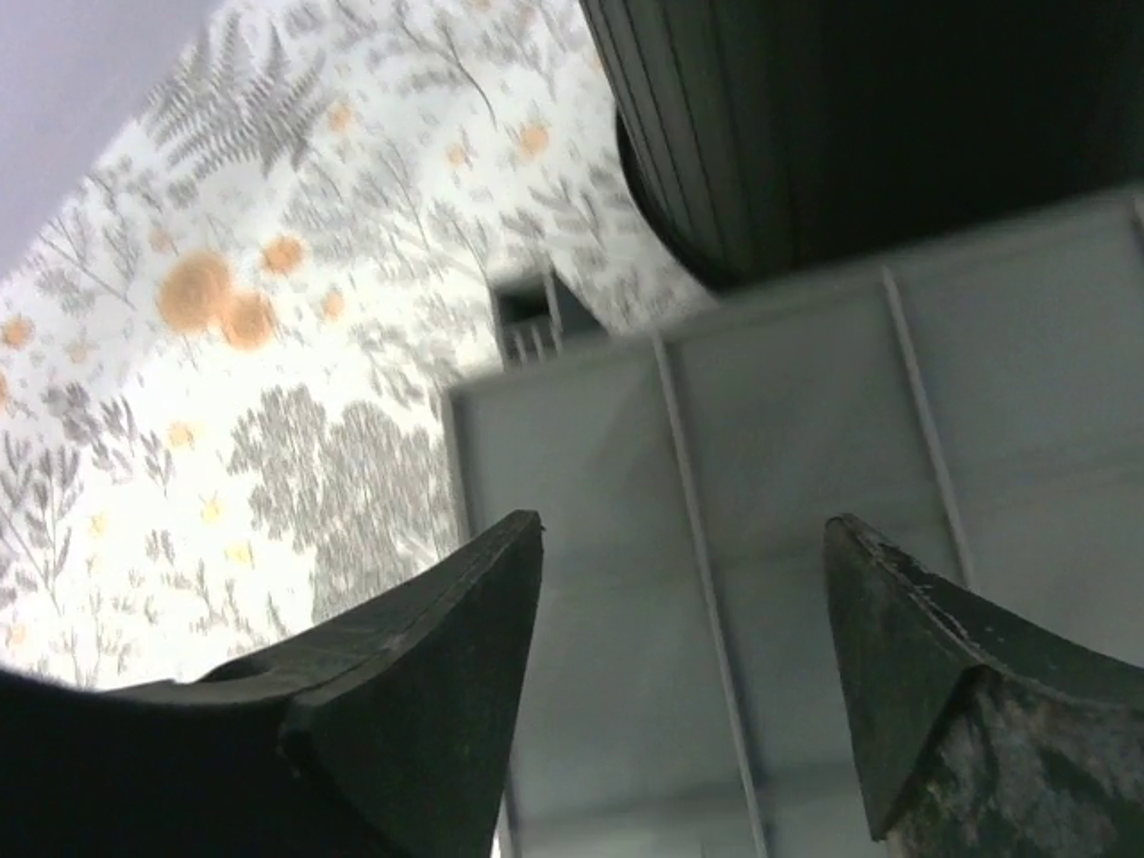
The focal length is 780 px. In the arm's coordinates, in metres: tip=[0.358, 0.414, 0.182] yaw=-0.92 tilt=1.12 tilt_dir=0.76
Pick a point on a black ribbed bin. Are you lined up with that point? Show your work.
Black ribbed bin: at (848, 126)
Spot straight below the gripper: (694, 539)
Error right in the picture ≈ 0.037 m
Error up in the picture ≈ 0.109 m
Picture right, in the arm's axes = (cos(yaw), sin(yaw)) = (cos(-0.92), sin(-0.92)) = (0.606, -0.796)
Picture up, in the arm's axes = (-sin(yaw), cos(yaw)) = (0.796, 0.606)
Move = error right * picture right + error up * picture up = 0.037 * (0.606, -0.796) + 0.109 * (0.796, 0.606) = (0.109, 0.037) m
Goal = tip + move = (0.358, 0.414) + (0.109, 0.037) = (0.467, 0.451) m
Distance to move = sqrt(0.109^2 + 0.037^2) = 0.115 m
Lined up (within 0.02 m)? 0.115 >= 0.02, so no
